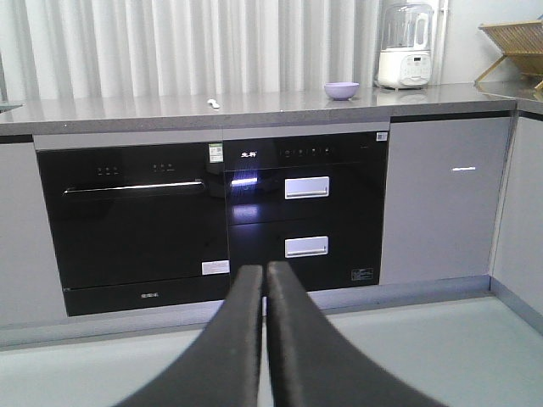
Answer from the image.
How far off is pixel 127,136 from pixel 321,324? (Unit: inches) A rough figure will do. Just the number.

53

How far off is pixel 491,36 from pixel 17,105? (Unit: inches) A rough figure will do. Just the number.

83

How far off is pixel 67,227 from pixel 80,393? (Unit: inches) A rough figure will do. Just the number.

21

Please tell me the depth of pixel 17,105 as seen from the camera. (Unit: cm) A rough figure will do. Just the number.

172

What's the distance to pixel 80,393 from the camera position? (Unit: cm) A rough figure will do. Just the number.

132

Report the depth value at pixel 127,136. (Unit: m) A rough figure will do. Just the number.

1.34

